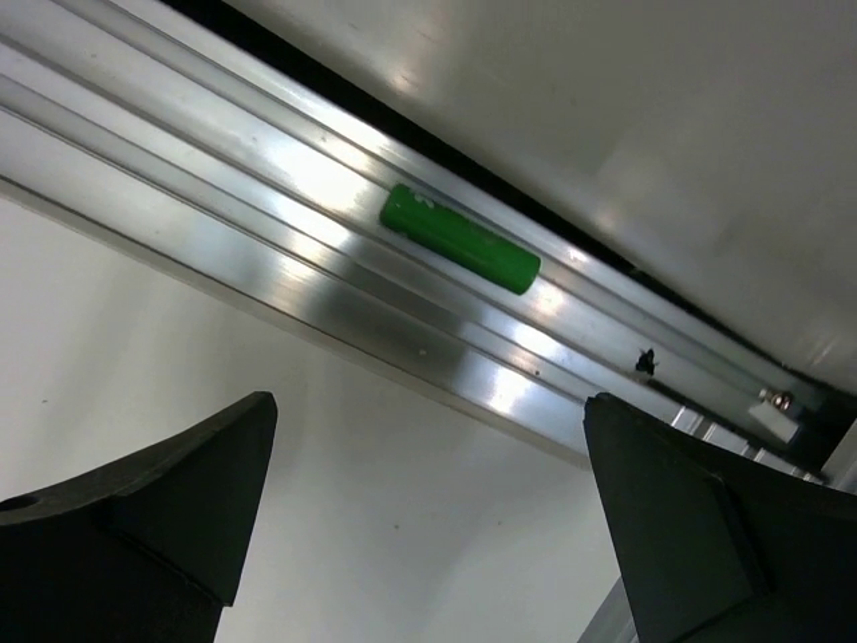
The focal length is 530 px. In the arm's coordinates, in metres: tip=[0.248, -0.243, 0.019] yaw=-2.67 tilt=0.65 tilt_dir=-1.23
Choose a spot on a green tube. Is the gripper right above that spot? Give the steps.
Green tube: at (411, 215)
Going straight down, the gripper lands at: (415, 353)
Error right in the image ≈ 0.001 m
Error up in the image ≈ 0.052 m
Image right, in the arm's axes = (cos(yaw), sin(yaw)) = (cos(-2.67), sin(-2.67)) = (-0.891, -0.454)
Image up, in the arm's axes = (-sin(yaw), cos(yaw)) = (0.454, -0.891)
Move = error right · image right + error up · image up = 0.001 · (-0.891, -0.454) + 0.052 · (0.454, -0.891) = (0.023, -0.047) m
Goal = tip + move = (0.248, -0.243) + (0.023, -0.047) = (0.271, -0.290) m
Distance to move = √(0.023² + (-0.047)²) = 0.052 m
Lined up (within 0.02 m)? 0.052 ≥ 0.02, so no
